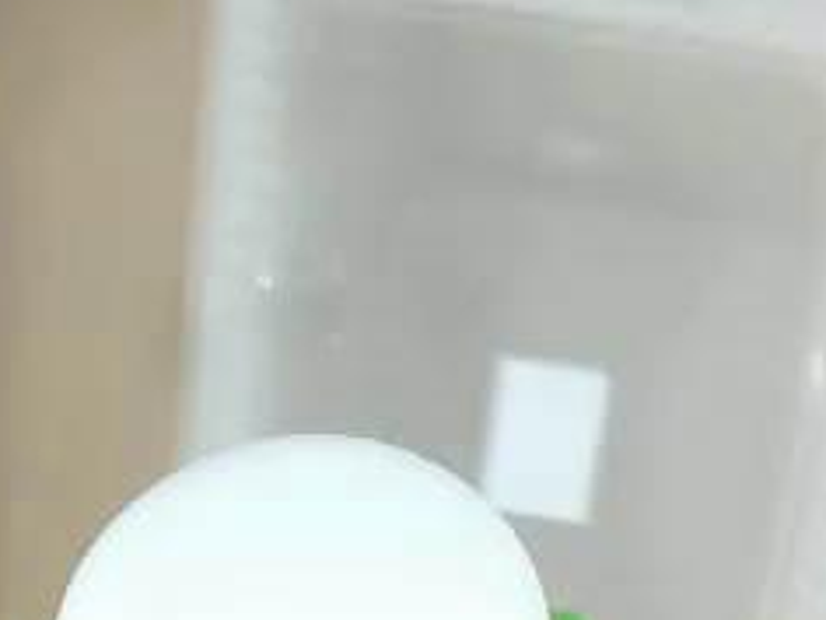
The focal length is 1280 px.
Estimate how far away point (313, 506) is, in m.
0.130
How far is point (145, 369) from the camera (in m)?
0.421
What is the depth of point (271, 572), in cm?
12.7
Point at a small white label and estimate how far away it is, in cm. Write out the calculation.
Pixel: (551, 408)
Edge pixels: (534, 517), (554, 361)
Apparent size = sqrt((554 - 534)**2 + (517 - 361)**2) = 157 px
Actual size ~ 5.3 cm
Distance = focal length * actual size / apparent size = 1280 * 5.3 / 157 = 43.2 cm
